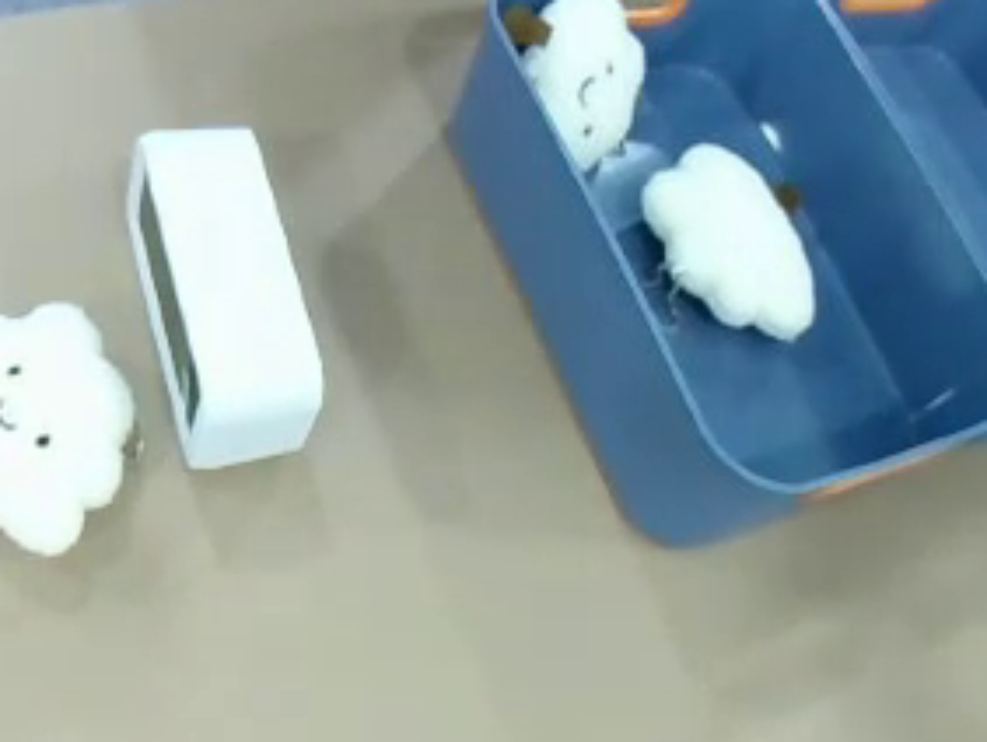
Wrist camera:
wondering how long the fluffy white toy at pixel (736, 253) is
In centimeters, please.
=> Roughly 10.1 cm at its longest.
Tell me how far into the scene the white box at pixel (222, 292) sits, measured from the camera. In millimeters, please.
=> Close to 474 mm.
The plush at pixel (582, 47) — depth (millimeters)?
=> The depth is 579 mm.
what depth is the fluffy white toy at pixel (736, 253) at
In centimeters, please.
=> 58.9 cm or so.
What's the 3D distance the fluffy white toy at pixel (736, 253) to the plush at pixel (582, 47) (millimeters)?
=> Roughly 123 mm in a straight line.
